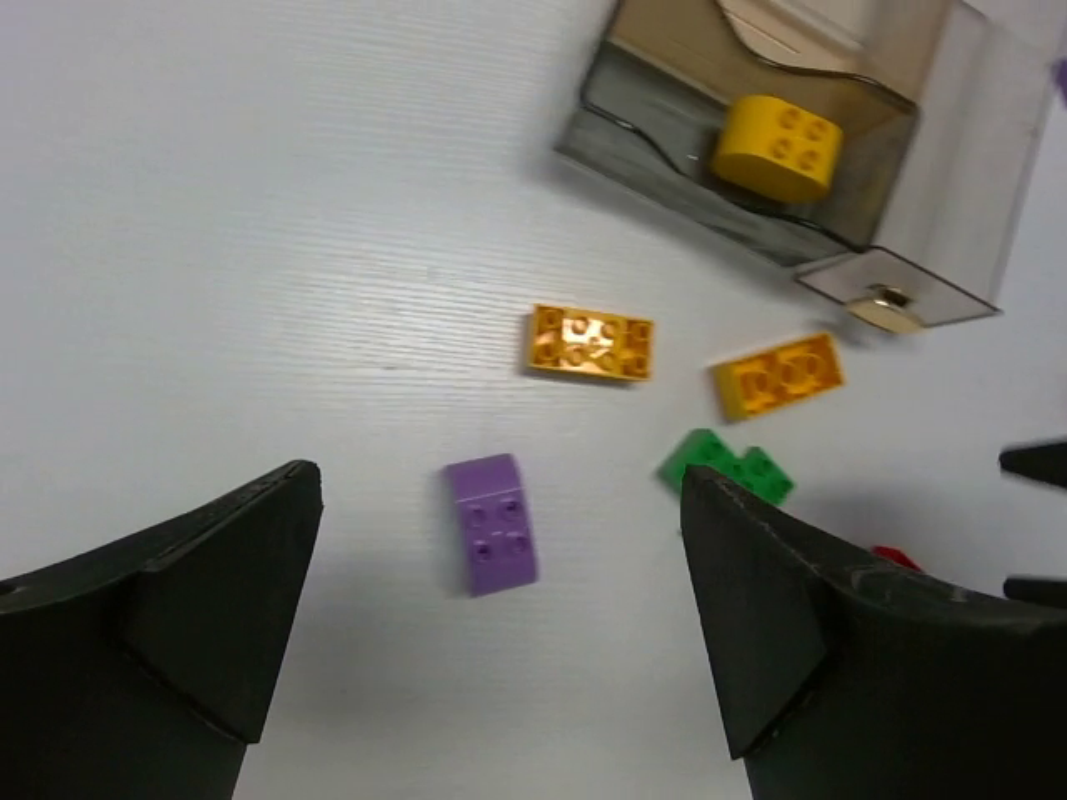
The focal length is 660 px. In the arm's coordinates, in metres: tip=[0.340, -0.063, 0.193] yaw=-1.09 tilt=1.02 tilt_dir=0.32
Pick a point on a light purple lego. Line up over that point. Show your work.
Light purple lego: at (487, 487)
Spot straight below the gripper: (421, 482)
Offset right in the image ≈ 0.026 m
Offset up in the image ≈ -0.002 m
Image right, in the arm's axes = (cos(yaw), sin(yaw)) = (cos(-1.09), sin(-1.09)) = (0.462, -0.887)
Image up, in the arm's axes = (-sin(yaw), cos(yaw)) = (0.887, 0.462)
Move = offset right · image right + offset up · image up = 0.026 · (0.462, -0.887) + (-0.002) · (0.887, 0.462) = (0.010, -0.024) m
Goal = tip + move = (0.340, -0.063) + (0.010, -0.024) = (0.350, -0.087) m
Distance to move = √(0.010² + (-0.024)²) = 0.026 m
Lined up already (within 0.02 m)? 0.026 ≥ 0.02, so no
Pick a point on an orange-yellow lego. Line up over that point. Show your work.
Orange-yellow lego: at (572, 340)
Spot straight below the gripper: (421, 482)
Offset right in the image ≈ 0.071 m
Offset up in the image ≈ 0.070 m
Image right, in the arm's axes = (cos(yaw), sin(yaw)) = (cos(-1.09), sin(-1.09)) = (0.462, -0.887)
Image up, in the arm's axes = (-sin(yaw), cos(yaw)) = (0.887, 0.462)
Move = offset right · image right + offset up · image up = 0.071 · (0.462, -0.887) + 0.070 · (0.887, 0.462) = (0.095, -0.031) m
Goal = tip + move = (0.340, -0.063) + (0.095, -0.031) = (0.435, -0.094) m
Distance to move = √(0.095² + (-0.031)²) = 0.100 m
Lined up already (within 0.02 m)? 0.100 ≥ 0.02, so no
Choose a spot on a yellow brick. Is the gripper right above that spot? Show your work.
Yellow brick: at (779, 150)
Spot straight below the gripper: (421, 482)
Offset right in the image ≈ 0.170 m
Offset up in the image ≈ 0.165 m
Image right, in the arm's axes = (cos(yaw), sin(yaw)) = (cos(-1.09), sin(-1.09)) = (0.462, -0.887)
Image up, in the arm's axes = (-sin(yaw), cos(yaw)) = (0.887, 0.462)
Move = offset right · image right + offset up · image up = 0.170 · (0.462, -0.887) + 0.165 · (0.887, 0.462) = (0.225, -0.075) m
Goal = tip + move = (0.340, -0.063) + (0.225, -0.075) = (0.565, -0.138) m
Distance to move = √(0.225² + (-0.075)²) = 0.237 m
Lined up (within 0.02 m)? 0.237 ≥ 0.02, so no
